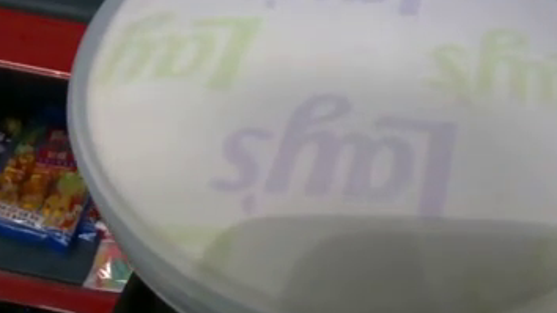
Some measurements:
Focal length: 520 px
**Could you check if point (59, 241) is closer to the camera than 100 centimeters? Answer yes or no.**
yes

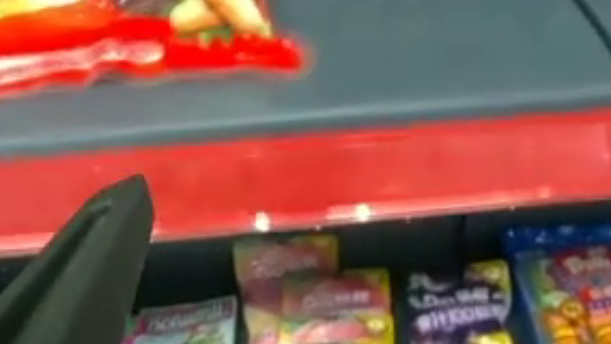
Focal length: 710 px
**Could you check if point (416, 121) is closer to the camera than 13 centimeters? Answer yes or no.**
no

